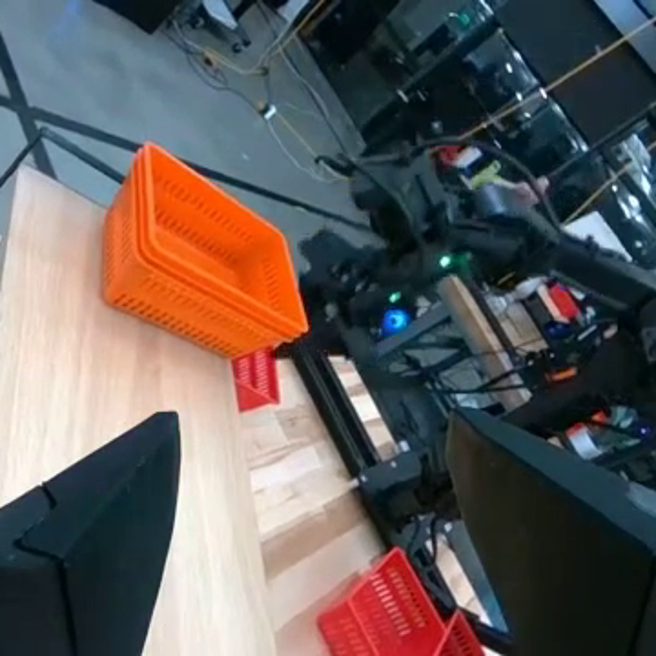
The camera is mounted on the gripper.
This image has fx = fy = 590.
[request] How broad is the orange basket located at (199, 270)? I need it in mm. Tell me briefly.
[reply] The breadth of the orange basket located at (199, 270) is about 167 millimetres.
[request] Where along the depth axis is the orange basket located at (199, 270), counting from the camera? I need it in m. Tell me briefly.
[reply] The orange basket located at (199, 270) appears at a camera distance of 0.391 metres.
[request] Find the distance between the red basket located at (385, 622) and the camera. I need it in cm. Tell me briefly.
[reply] The distance from the camera to the red basket located at (385, 622) is 67.5 centimetres.
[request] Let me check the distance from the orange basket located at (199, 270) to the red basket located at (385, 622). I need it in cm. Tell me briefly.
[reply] The orange basket located at (199, 270) and the red basket located at (385, 622) are 50.4 centimetres apart.
